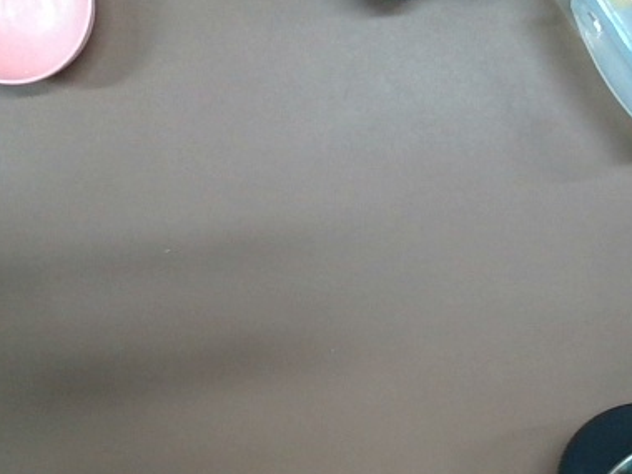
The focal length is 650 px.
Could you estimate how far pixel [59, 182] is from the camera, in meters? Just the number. 0.586
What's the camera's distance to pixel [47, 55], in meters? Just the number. 0.550
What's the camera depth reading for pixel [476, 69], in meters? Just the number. 0.567
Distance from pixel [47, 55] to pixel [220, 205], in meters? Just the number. 0.187
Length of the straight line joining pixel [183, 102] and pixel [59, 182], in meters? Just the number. 0.134
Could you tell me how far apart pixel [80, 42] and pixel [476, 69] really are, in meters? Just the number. 0.328
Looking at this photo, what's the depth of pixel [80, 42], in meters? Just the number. 0.522
